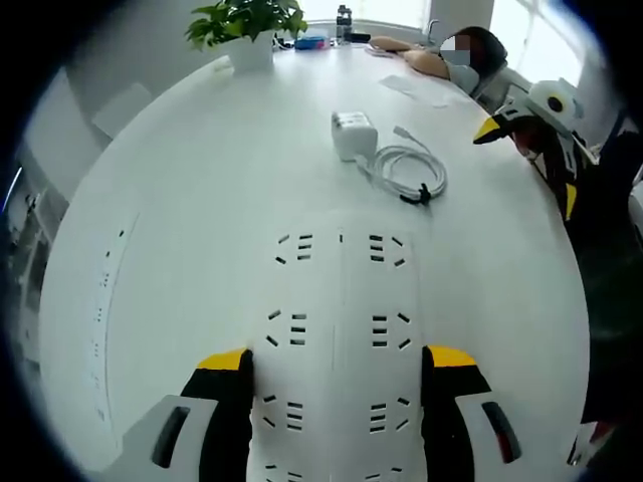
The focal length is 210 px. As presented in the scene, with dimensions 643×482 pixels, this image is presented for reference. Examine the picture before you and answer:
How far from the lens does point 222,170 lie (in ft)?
0.63

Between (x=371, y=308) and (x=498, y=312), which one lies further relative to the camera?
(x=498, y=312)

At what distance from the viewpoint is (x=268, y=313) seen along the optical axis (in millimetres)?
98

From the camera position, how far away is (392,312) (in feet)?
0.31

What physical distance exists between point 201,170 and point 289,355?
0.22 meters

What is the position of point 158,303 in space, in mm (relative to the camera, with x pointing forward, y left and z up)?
(130, 144, -42)

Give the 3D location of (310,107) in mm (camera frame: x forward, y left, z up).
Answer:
(247, 27, 204)

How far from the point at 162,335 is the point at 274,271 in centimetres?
11.9

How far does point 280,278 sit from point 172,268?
0.12 meters

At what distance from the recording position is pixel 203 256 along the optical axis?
0.15 m

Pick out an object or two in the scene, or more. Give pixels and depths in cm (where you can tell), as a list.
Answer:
- power strip [339, 332]: 8.8 cm
- charger [354, 133]: 16.2 cm
- potted plant [247, 27]

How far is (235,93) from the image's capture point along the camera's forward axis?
0.31 m

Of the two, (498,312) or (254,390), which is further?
(498,312)

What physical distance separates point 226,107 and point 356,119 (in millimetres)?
268

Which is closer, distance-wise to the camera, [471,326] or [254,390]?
[254,390]

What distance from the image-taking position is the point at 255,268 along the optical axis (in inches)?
5.65

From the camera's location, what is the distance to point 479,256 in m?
0.14

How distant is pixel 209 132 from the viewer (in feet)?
0.78
